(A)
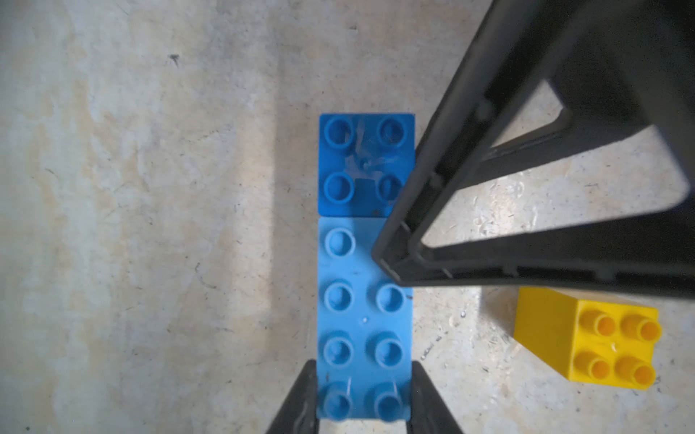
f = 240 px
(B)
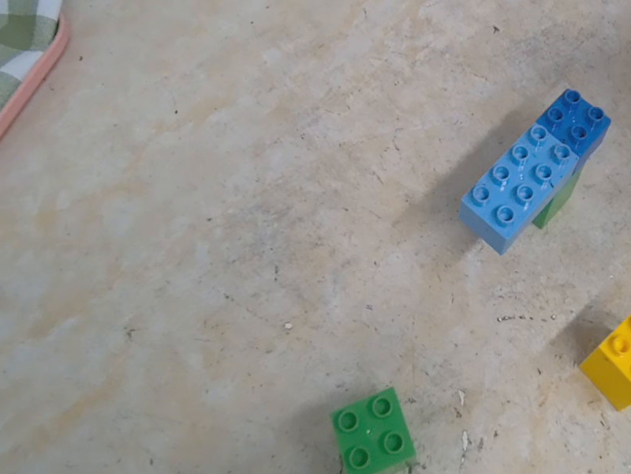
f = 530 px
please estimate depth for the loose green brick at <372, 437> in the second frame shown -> 23.7 cm
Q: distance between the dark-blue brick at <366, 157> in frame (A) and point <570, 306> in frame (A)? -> 10.2 cm
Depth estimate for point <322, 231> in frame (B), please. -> 32.7 cm
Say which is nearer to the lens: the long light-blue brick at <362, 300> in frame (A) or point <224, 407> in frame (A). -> the long light-blue brick at <362, 300> in frame (A)
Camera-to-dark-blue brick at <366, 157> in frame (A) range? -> 7.5 cm
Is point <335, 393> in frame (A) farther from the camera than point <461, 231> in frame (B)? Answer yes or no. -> no
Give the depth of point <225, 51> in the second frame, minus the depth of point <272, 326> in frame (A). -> 26.3 cm
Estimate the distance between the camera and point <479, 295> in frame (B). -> 29.3 cm
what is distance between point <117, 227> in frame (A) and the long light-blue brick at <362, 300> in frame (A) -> 15.2 cm
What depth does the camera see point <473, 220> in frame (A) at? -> 12.9 cm
